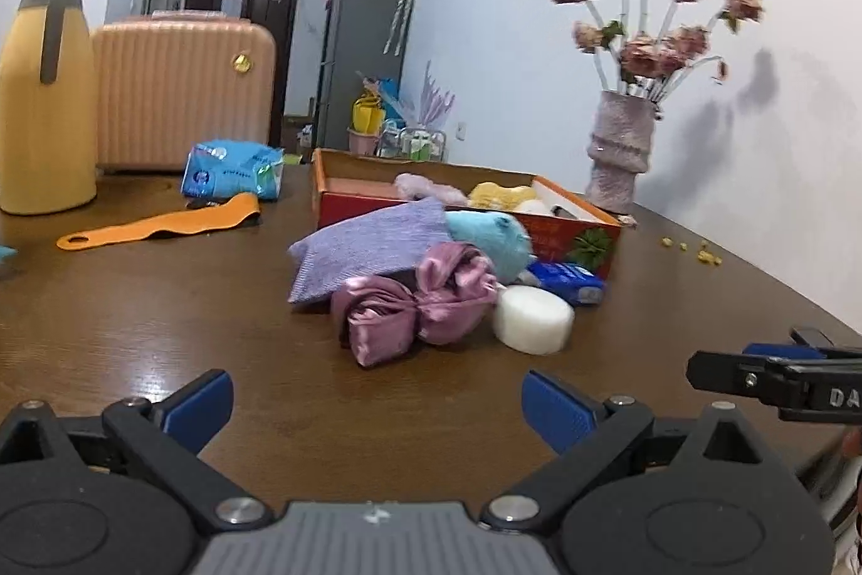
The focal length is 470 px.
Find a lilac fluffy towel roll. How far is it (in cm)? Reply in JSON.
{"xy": [389, 240], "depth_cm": 36.1}
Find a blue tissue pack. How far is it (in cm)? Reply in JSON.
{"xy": [222, 169], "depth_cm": 57.6}
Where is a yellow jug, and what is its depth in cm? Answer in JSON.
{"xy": [44, 84], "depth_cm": 39.7}
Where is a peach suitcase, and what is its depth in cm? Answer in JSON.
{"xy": [177, 81], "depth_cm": 60.6}
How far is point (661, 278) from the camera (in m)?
0.54
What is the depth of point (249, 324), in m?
0.32
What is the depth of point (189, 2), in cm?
401.2
